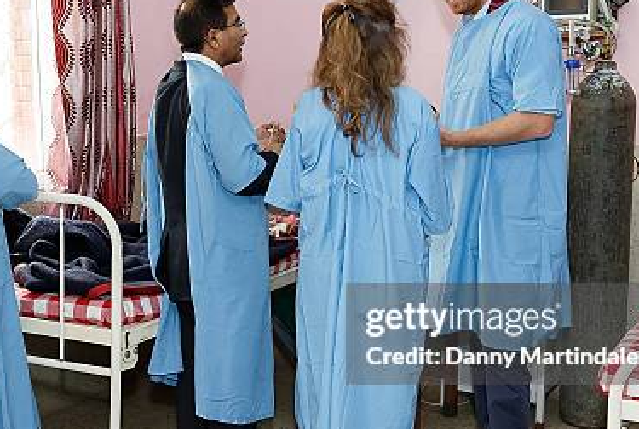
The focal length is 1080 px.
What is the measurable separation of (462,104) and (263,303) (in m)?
0.78

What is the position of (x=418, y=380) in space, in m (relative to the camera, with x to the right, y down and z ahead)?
(0.25, 0.43, 2.80)

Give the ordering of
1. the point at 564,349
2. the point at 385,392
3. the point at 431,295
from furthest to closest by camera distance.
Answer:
the point at 564,349 → the point at 431,295 → the point at 385,392

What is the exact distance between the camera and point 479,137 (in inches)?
114

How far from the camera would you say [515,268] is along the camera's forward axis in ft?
9.70

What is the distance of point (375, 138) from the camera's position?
8.61 ft

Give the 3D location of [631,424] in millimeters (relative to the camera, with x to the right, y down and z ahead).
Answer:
(1105, 748, 3910)

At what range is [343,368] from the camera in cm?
269

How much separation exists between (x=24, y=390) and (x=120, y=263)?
1.50ft

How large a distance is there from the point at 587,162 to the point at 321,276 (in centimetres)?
138

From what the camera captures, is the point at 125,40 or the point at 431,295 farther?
the point at 125,40

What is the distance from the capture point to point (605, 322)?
3824 millimetres

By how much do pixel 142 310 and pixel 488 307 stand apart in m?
0.95

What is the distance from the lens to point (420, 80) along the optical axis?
14.1 ft

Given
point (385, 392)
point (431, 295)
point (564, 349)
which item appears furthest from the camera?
point (564, 349)

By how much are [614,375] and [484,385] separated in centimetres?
82

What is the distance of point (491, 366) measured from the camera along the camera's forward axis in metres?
2.97

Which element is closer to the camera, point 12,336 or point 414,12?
point 12,336

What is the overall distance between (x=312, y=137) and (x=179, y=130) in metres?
0.40

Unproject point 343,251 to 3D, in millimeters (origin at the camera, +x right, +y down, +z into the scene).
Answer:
(59, 92, 2704)

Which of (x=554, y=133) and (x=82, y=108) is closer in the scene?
(x=554, y=133)

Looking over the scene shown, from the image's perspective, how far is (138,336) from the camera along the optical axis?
2952mm

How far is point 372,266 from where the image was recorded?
106 inches
